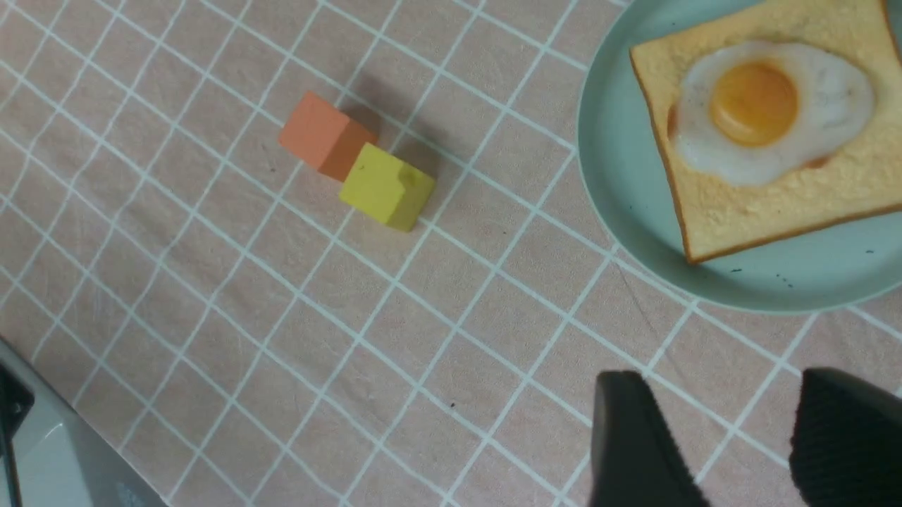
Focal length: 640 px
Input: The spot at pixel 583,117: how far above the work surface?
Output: 1.6 centimeters
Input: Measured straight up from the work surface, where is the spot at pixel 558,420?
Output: 0.0 centimeters
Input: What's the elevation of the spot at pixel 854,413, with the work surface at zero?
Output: 22.4 centimeters
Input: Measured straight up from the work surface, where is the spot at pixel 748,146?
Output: 2.1 centimeters
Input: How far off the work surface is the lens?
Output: 34.6 centimeters
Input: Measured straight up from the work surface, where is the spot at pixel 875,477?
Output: 22.9 centimeters
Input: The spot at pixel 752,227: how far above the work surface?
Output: 1.9 centimeters
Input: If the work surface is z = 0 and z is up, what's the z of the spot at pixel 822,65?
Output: 2.3 centimeters
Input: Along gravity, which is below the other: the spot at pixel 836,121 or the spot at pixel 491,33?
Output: the spot at pixel 491,33
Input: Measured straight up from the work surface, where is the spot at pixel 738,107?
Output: 2.6 centimeters
